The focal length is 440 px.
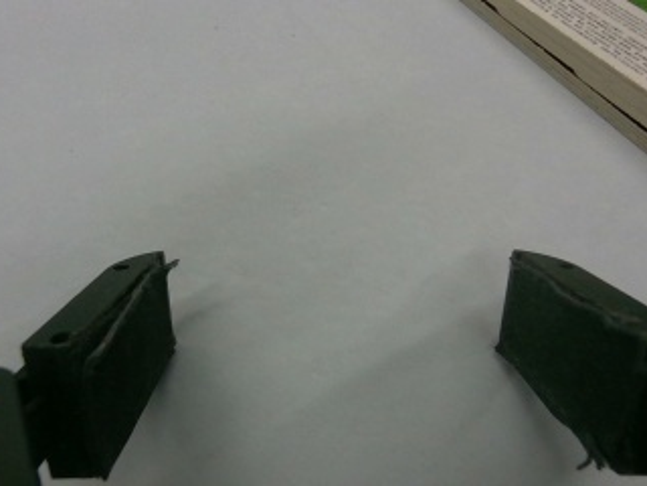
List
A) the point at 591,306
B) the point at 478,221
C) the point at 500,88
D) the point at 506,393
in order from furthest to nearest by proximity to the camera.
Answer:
the point at 500,88 → the point at 478,221 → the point at 506,393 → the point at 591,306

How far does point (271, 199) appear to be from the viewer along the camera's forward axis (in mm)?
124

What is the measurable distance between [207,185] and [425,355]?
0.075 meters

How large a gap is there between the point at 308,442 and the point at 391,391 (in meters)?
0.022

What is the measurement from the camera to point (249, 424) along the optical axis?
96 millimetres

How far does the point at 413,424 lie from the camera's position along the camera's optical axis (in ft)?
0.322

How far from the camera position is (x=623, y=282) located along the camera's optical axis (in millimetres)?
113

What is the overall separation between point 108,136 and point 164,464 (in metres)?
0.095

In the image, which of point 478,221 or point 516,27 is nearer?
point 478,221

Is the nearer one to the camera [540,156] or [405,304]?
[405,304]

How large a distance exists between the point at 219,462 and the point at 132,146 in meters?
0.092

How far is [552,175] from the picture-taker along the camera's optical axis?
0.133 m

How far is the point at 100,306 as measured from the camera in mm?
66

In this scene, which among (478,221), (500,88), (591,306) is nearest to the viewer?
(591,306)

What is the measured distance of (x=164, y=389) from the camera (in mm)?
98

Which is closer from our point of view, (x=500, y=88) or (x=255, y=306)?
(x=255, y=306)

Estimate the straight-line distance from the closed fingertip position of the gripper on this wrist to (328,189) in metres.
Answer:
0.027

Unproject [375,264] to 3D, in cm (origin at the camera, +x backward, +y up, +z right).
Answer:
(-11.6, -0.6, 1.3)

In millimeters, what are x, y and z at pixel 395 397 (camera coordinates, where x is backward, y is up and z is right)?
(-101, -35, 16)

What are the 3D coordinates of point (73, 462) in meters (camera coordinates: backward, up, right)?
(-0.061, -0.031, -0.036)

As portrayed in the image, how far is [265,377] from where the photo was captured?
10.1cm

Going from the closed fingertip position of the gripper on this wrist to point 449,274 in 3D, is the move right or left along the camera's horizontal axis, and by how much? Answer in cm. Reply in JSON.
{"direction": "right", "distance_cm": 2.9}

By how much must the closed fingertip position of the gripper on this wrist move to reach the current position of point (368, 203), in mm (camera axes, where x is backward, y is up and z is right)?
(-11, 19, 8)

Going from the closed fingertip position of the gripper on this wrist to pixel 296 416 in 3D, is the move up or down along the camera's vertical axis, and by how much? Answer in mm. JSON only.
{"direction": "down", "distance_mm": 31}

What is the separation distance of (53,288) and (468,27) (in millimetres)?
162

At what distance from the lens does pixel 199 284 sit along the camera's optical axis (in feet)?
0.364

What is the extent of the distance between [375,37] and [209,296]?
0.111 meters
